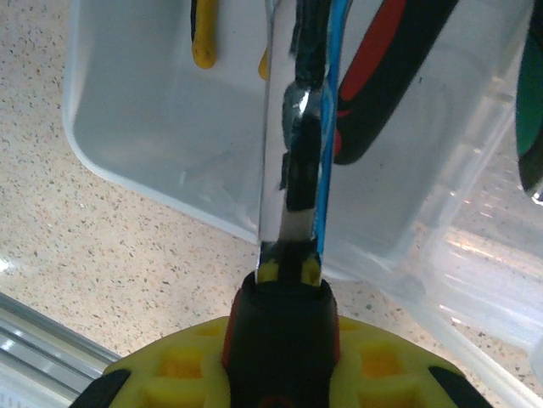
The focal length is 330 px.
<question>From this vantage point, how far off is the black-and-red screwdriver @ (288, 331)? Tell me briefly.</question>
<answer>Roughly 5.4 cm from the viewpoint.</answer>
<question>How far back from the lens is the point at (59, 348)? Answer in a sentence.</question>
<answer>I'd estimate 30.6 cm.</answer>
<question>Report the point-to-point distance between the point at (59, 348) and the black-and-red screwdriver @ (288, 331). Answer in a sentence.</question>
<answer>I get 34.0 cm.</answer>
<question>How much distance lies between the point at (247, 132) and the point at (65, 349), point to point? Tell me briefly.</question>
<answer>Roughly 27.3 cm in a straight line.</answer>
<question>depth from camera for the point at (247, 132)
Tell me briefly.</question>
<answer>19.6 cm, roughly.</answer>
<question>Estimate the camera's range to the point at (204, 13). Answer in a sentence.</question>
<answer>Its depth is about 17.1 cm.</answer>
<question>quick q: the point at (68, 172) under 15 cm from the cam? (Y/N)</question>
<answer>N</answer>
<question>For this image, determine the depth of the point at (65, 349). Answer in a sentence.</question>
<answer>It's 30.5 cm away.</answer>
